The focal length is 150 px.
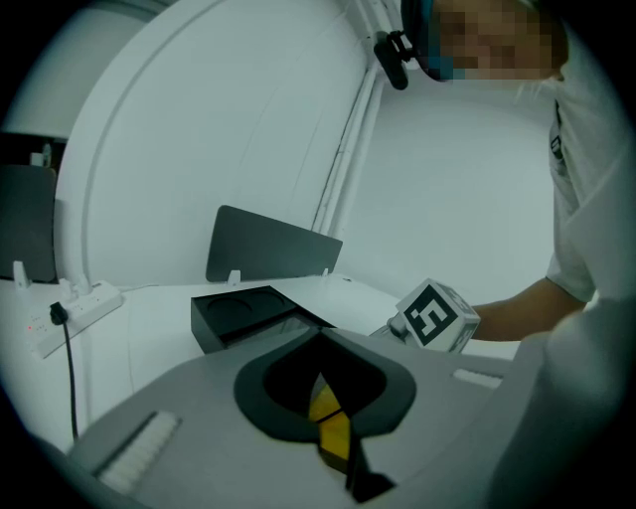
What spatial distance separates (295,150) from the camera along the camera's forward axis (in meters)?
0.631

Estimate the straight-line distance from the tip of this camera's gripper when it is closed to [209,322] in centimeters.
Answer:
20.2

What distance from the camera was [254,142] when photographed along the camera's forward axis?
0.467 m

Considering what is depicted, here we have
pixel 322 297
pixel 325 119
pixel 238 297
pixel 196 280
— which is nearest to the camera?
pixel 238 297

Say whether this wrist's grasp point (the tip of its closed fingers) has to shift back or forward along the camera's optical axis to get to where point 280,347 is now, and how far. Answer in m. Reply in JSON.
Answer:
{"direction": "back", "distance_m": 0.042}

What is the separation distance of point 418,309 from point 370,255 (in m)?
0.987

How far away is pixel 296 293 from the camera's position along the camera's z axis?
58.2 cm

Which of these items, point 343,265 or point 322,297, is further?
point 343,265

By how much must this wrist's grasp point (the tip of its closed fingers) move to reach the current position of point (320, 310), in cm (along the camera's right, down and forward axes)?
(-0.4, 14.6, 39.4)

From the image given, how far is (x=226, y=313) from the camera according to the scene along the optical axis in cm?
22.9

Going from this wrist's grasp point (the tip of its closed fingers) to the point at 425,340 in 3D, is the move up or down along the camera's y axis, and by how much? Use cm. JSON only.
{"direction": "down", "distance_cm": 4.2}

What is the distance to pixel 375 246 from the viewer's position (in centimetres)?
108.6

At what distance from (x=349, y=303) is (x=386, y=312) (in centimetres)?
19.0

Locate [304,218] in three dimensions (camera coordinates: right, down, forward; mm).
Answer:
(-83, -202, 838)

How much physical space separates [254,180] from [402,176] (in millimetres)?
1035

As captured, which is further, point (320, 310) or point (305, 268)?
point (305, 268)

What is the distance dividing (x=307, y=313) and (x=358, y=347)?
27.9 centimetres

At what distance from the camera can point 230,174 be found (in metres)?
0.444

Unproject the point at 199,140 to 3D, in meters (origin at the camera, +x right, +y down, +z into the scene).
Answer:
(-0.367, -0.346, 0.319)

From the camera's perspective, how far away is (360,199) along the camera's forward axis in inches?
45.34

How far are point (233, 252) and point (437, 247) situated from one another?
115.0 centimetres

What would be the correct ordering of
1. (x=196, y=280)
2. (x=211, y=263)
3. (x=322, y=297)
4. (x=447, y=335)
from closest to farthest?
(x=447, y=335) < (x=211, y=263) < (x=196, y=280) < (x=322, y=297)

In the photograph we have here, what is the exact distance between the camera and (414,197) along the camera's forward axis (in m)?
0.937

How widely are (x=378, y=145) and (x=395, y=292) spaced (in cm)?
121.0

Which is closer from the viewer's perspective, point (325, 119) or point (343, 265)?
point (325, 119)

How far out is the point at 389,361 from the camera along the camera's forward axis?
0.050m

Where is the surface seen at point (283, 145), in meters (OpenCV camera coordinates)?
(-0.157, -0.478, 0.571)
